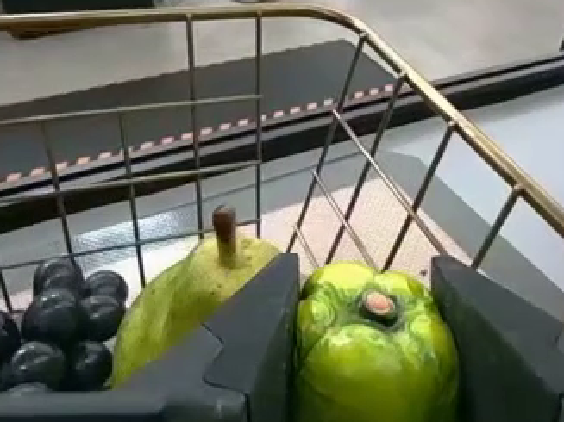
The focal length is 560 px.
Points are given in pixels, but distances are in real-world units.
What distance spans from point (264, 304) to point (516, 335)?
0.115 ft

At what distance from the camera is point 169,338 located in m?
0.14

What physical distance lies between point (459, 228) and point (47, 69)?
2.09 m

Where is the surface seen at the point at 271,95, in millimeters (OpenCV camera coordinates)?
(-33, -408, 1960)

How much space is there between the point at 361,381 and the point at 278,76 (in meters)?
2.04

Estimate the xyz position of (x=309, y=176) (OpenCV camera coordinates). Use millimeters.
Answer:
(16, -20, 316)

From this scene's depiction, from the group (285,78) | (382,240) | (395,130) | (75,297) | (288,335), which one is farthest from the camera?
(285,78)

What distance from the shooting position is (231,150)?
0.31m

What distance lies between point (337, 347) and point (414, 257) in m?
0.20

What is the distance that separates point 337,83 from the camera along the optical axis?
201.7cm

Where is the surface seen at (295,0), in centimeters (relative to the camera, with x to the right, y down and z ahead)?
(6.6, -97.0, 252.8)

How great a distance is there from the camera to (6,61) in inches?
83.71

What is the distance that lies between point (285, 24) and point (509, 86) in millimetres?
2175

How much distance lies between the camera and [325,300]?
9.4 cm

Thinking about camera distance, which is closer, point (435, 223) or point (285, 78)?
point (435, 223)

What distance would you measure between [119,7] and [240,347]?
2.52 metres

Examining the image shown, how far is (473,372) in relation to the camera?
0.08 meters

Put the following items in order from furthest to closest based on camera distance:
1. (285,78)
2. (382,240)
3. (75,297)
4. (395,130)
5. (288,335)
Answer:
(285,78)
(395,130)
(382,240)
(75,297)
(288,335)

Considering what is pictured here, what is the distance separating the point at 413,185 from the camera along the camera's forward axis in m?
0.31

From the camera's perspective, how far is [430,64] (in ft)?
7.08

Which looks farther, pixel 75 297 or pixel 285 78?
pixel 285 78

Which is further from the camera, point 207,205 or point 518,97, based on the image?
point 518,97

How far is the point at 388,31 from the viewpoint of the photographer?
93.95 inches
